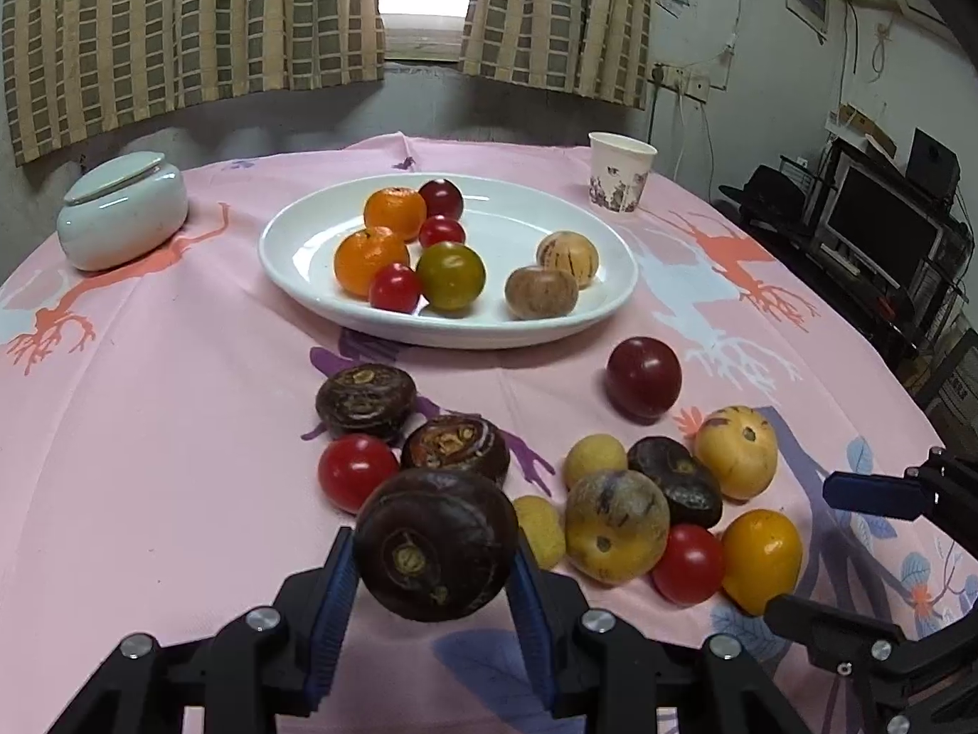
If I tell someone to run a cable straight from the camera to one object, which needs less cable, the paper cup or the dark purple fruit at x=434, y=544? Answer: the dark purple fruit
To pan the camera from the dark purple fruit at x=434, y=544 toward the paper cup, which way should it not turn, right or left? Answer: left
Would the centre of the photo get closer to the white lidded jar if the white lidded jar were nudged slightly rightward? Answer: yes
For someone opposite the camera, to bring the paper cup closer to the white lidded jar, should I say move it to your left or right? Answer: right
